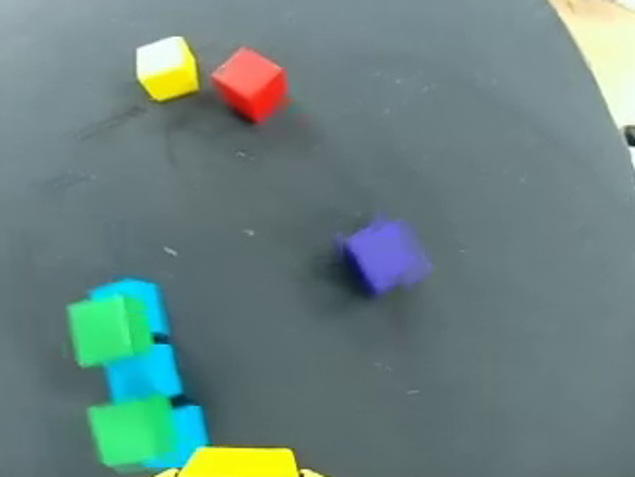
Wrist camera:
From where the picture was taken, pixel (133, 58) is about 10.7 inches away.
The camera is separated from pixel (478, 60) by 10.4 inches.
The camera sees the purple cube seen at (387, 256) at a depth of 7.8 inches.
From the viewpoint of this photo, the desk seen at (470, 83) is 10.2 inches away.
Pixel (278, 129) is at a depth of 9.9 inches.
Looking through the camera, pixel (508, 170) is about 9.6 inches away.
